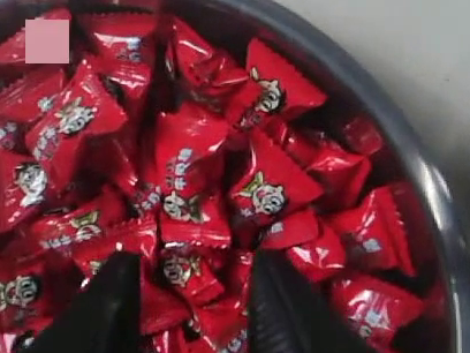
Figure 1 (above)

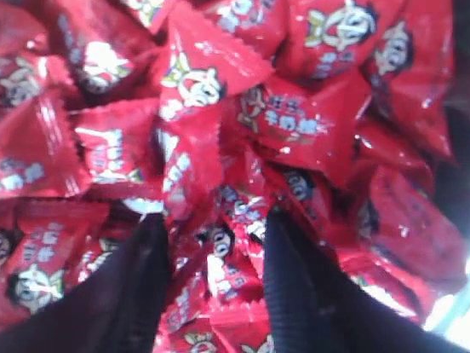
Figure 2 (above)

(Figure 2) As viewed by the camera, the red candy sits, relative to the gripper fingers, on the right.
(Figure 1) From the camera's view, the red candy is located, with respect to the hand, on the right.
